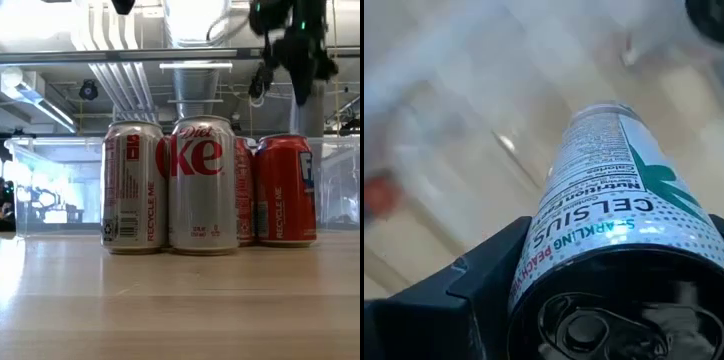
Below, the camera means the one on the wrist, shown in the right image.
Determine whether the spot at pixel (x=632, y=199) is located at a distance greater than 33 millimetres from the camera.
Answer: yep
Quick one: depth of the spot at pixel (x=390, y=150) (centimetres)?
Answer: Roughly 34.1 centimetres.
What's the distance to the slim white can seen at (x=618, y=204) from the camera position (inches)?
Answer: Its depth is about 2.9 inches.
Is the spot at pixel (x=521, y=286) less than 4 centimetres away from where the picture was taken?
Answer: nope
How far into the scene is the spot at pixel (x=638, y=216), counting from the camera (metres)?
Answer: It's roughly 0.068 metres from the lens.
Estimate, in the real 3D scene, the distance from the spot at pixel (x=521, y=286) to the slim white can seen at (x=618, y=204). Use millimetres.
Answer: Close to 28 millimetres.
